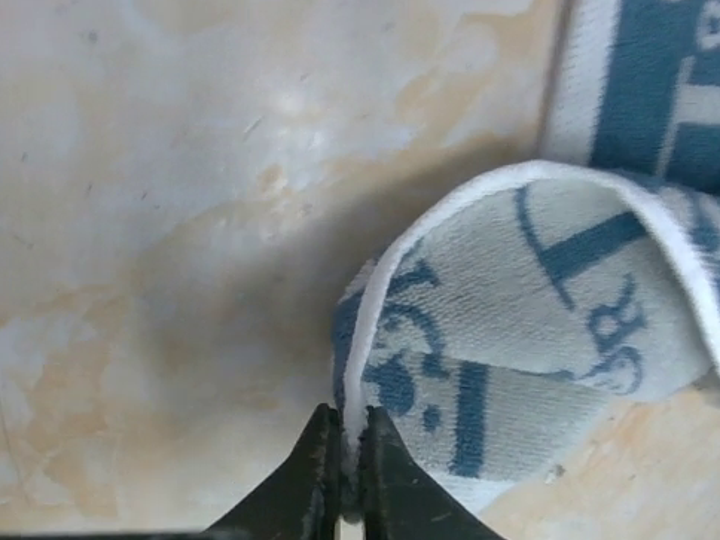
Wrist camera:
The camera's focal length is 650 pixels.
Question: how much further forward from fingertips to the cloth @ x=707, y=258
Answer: Depth-wise, along the approach, the cloth @ x=707, y=258 lies in front of the fingers by 42 mm.

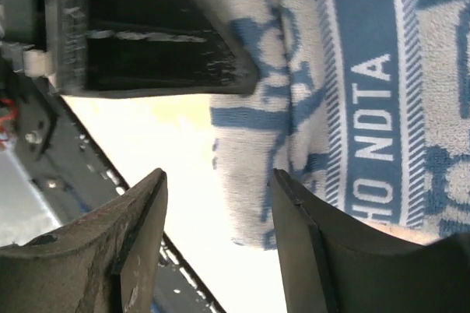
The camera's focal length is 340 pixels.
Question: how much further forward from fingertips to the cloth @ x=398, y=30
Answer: Depth-wise, along the approach, the cloth @ x=398, y=30 lies in front of the fingers by 39 mm.

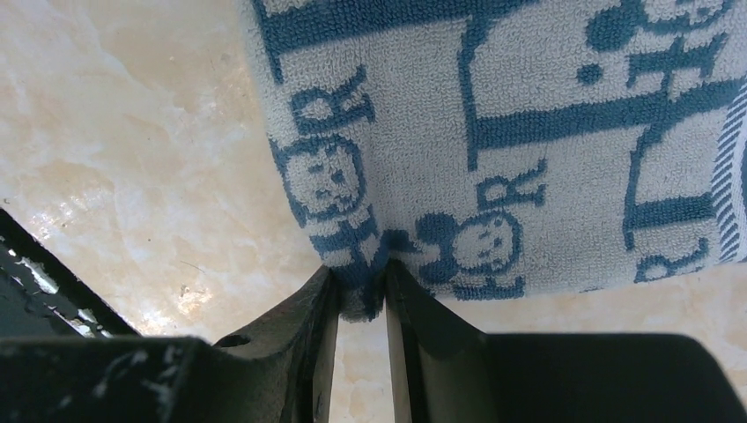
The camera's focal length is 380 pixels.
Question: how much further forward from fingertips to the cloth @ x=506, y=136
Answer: Depth-wise, along the approach, the cloth @ x=506, y=136 lies in front of the fingers by 12 mm.

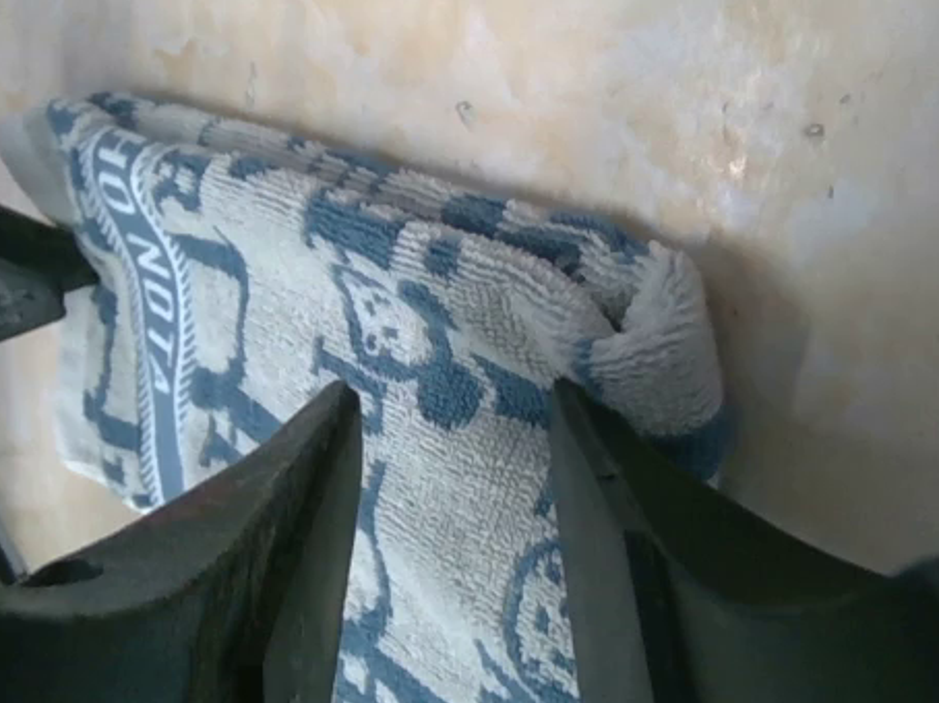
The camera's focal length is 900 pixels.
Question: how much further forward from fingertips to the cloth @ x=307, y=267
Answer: Depth-wise, along the approach, the cloth @ x=307, y=267 lies in front of the fingers by 39 mm.

